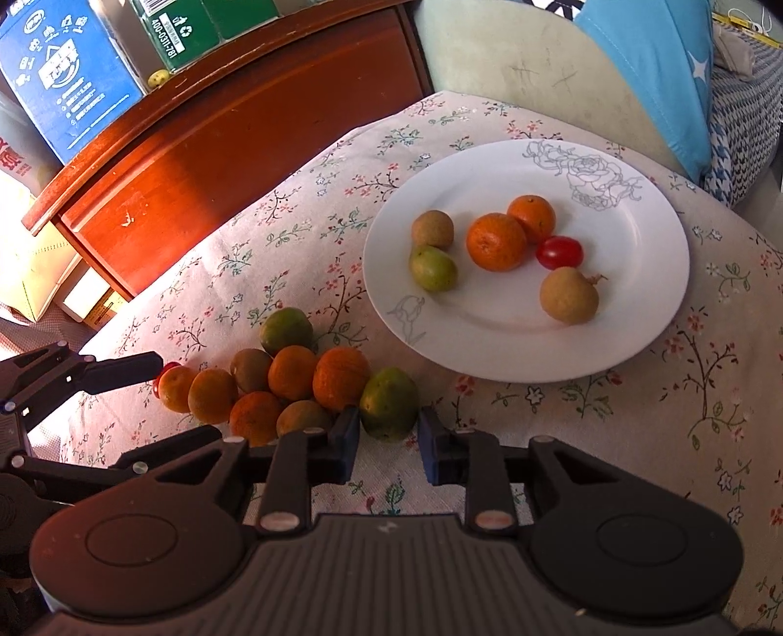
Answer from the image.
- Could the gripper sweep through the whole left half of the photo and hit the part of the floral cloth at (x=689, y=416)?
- No
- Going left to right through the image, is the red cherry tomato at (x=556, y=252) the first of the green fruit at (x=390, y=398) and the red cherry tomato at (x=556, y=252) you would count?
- No
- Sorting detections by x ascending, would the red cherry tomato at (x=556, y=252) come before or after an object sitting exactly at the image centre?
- After
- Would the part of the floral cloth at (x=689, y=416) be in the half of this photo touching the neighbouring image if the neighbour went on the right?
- Yes
